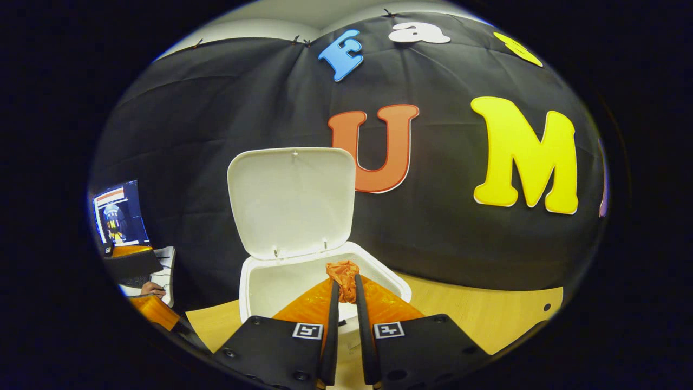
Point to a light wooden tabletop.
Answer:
(476, 309)

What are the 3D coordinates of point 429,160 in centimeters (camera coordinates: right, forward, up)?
(21.7, 41.6, 12.4)

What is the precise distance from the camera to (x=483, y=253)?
0.348 meters

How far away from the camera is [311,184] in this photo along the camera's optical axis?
258 millimetres

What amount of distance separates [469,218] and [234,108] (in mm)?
953

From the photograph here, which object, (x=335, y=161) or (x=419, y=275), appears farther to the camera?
(x=419, y=275)

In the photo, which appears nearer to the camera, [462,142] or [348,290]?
[348,290]

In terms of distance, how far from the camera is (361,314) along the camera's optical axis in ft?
0.262

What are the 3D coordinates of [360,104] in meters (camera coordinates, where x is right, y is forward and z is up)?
(0.045, 0.527, 0.389)

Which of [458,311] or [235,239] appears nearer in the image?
[458,311]

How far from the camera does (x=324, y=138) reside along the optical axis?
0.680 meters

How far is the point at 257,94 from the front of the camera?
1.806 feet

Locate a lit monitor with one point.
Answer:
[120, 214]

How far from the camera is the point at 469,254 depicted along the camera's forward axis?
0.376 meters

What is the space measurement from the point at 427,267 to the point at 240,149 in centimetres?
81.1

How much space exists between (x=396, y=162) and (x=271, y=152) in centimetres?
37.1

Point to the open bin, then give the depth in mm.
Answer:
(259,281), 234 mm

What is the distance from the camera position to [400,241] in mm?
510

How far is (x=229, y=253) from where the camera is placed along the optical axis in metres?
0.657

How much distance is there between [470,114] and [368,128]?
0.327m
